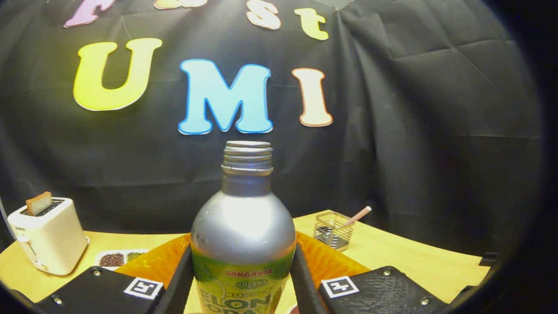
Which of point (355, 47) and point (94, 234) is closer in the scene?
point (94, 234)

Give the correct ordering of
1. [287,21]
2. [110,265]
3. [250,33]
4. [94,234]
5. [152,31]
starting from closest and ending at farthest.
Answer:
[110,265] → [94,234] → [152,31] → [250,33] → [287,21]

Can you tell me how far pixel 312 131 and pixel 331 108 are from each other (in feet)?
0.60

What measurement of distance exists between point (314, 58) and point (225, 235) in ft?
3.32

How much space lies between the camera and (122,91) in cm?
46.8

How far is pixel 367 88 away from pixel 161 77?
931 mm

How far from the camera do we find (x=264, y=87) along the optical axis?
2.407 feet

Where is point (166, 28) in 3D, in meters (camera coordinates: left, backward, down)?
(0.387, -0.531, -0.548)

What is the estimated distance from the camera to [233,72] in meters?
0.67

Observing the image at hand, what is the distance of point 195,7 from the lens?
1.921ft

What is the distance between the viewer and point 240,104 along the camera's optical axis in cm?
68.4

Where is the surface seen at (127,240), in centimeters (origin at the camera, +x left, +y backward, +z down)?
(41.7, -42.6, 28.3)

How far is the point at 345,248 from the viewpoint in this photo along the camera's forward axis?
462mm

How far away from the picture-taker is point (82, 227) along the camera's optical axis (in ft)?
1.29

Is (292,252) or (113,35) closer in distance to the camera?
(292,252)

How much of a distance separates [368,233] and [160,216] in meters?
0.64

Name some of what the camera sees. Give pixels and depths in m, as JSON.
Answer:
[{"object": "bottle", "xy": [243, 244], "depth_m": 0.091}, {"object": "bench", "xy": [402, 251], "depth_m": 0.415}]

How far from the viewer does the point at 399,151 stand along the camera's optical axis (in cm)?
82.0
